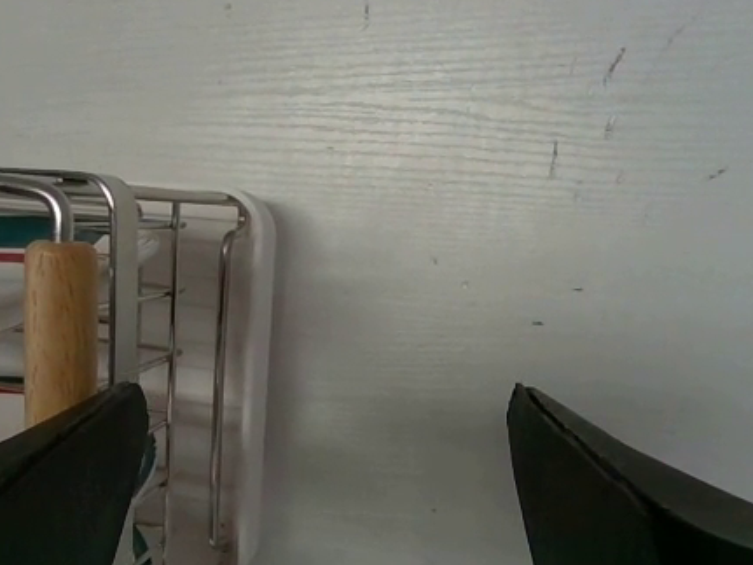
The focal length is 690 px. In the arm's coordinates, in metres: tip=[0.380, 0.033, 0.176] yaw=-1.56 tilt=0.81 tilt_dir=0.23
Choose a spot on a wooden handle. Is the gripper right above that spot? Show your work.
Wooden handle: at (62, 270)
Spot straight below the gripper: (423, 325)
Offset right in the image: about -0.054 m
Offset up in the image: about 0.028 m
Image right, in the arm's axes = (cos(yaw), sin(yaw)) = (cos(-1.56), sin(-1.56)) = (0.011, -1.000)
Image up, in the arm's axes = (-sin(yaw), cos(yaw)) = (1.000, 0.011)
Move = offset right * image right + offset up * image up = -0.054 * (0.011, -1.000) + 0.028 * (1.000, 0.011) = (0.027, 0.054) m
Goal = tip + move = (0.380, 0.033) + (0.027, 0.054) = (0.407, 0.087) m
Distance to move = sqrt(0.027^2 + 0.054^2) = 0.060 m
Lined up (within 0.02 m)? 0.060 >= 0.02, so no
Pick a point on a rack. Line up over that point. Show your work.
Rack: at (182, 317)
Spot straight below the gripper: (423, 325)
Offset right in the image: about -0.111 m
Offset up in the image: about 0.001 m
Image right, in the arm's axes = (cos(yaw), sin(yaw)) = (cos(-1.56), sin(-1.56)) = (0.011, -1.000)
Image up, in the arm's axes = (-sin(yaw), cos(yaw)) = (1.000, 0.011)
Move = offset right * image right + offset up * image up = -0.111 * (0.011, -1.000) + 0.001 * (1.000, 0.011) = (0.000, 0.111) m
Goal = tip + move = (0.380, 0.033) + (0.000, 0.111) = (0.380, 0.144) m
Distance to move = sqrt(0.000^2 + 0.111^2) = 0.111 m
Lined up already (within 0.02 m)? 0.111 >= 0.02, so no
